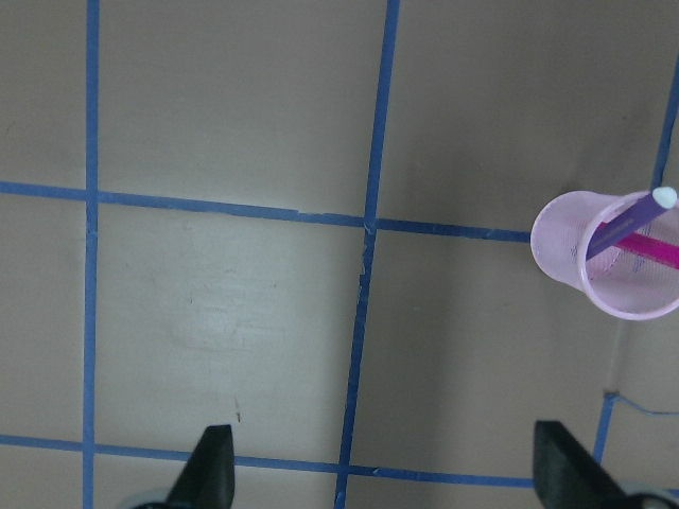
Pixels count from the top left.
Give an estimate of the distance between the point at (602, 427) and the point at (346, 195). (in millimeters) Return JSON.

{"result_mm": 332}

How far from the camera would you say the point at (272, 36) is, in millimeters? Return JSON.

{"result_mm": 396}

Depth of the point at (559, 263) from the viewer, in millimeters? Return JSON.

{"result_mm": 389}

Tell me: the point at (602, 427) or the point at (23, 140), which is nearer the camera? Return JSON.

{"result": "point at (23, 140)"}

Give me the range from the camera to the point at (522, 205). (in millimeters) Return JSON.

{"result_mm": 428}

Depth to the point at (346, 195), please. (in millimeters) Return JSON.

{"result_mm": 425}

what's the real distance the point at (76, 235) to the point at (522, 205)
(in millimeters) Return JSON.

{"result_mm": 387}

